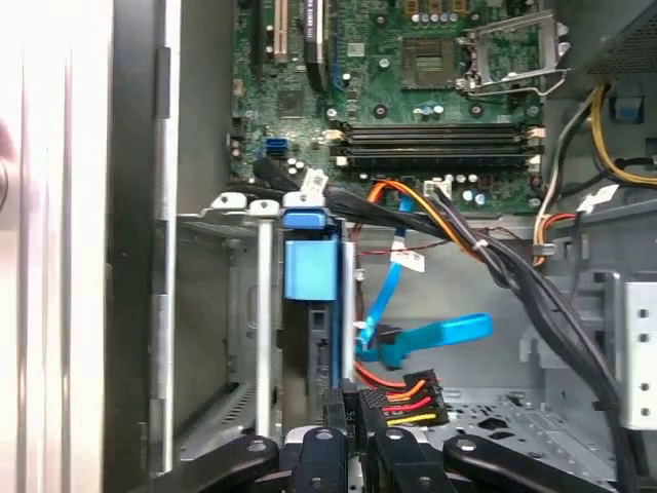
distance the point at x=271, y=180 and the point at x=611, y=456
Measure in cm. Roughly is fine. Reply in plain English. 26 cm
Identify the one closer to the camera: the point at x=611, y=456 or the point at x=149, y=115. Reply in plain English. The point at x=149, y=115 is nearer.
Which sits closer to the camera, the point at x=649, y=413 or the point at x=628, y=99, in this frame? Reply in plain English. That would be the point at x=649, y=413.
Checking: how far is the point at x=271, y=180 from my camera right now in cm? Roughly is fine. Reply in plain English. It's about 28 cm away.
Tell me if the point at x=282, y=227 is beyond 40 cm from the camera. No
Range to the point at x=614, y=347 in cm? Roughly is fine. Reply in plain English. About 18 cm.
